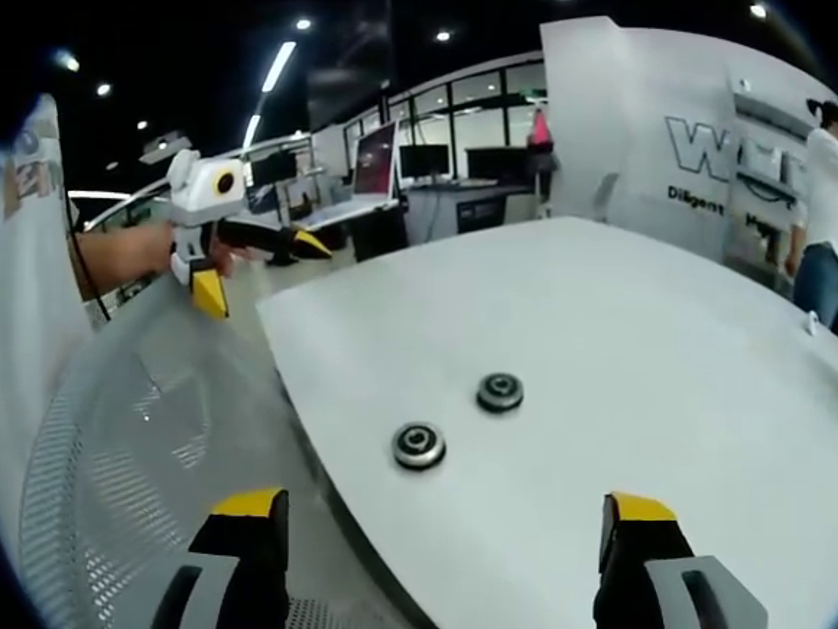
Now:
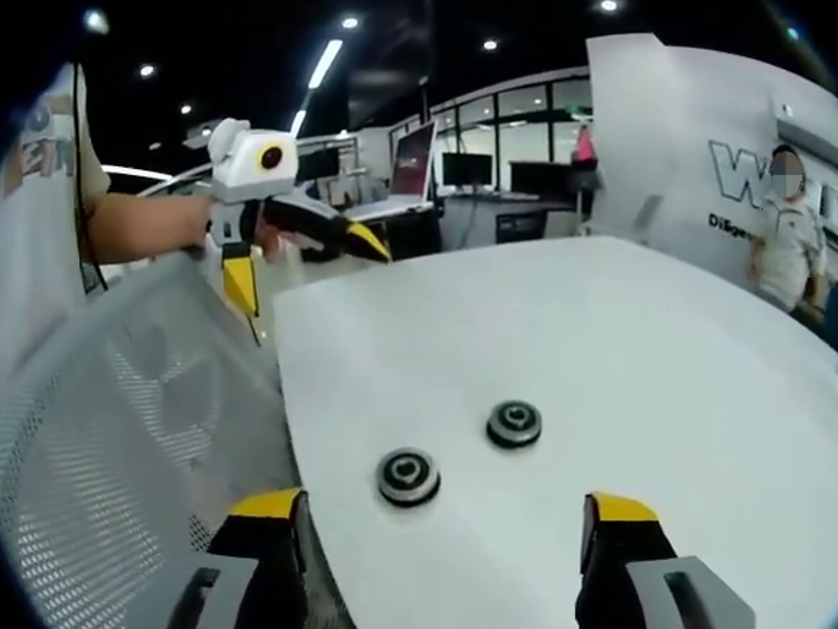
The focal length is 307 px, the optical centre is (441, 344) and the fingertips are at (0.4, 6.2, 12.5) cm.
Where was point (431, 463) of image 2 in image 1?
[437, 432]
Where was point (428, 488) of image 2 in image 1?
[436, 453]
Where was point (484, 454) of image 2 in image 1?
[476, 419]
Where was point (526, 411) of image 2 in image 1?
[509, 380]
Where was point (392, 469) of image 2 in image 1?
[405, 439]
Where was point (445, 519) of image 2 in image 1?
[454, 477]
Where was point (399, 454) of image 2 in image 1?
[409, 427]
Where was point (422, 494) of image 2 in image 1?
[432, 458]
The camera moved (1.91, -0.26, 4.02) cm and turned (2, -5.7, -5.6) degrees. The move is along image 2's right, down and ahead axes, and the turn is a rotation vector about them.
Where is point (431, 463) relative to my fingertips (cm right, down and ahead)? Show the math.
Same point in image 1: (437, 432)
Lens distortion: small
Without the rotation = (437, 432) rotated by (-2, 5.7, 5.6) degrees = (458, 445)
Parallax in x = 458 − 431 = 27 px
Pixels from centre = 458 − 441 = 17 px
Depth = (focal length × move right − pixels from centre × move ahead) / parallax = (307 × 1.91 − 17 × 4.02) / 27 = (586.37 − 68.34) / 27 = 518.03 / 27 = 19.2 cm
Right of the camera ≈ -0.7 cm
Down from the camera ≈ 7.9 cm
From the fingertips = (right, down, depth) − fingertips = (-0.7, 7.9, 19.2) − (0.4, 6.2, 12.5) = (-1.1, 1.7, 6.7) cm
Would closing now pinch that exact spot? no
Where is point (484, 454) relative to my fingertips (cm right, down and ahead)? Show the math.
Same point in image 1: (476, 419)
Lens distortion: too large to triangulate
Depth by eye ≈ 22.2 cm
Right of the camera ≈ 3.3 cm
Down from the camera ≈ 8.4 cm
From the fingertips = (right, down, depth) − fingertips = (3.3, 8.4, 22.2) − (0.4, 6.2, 12.5) = (2.9, 2.2, 9.7) cm
Would closing now pinch that exact spot? no
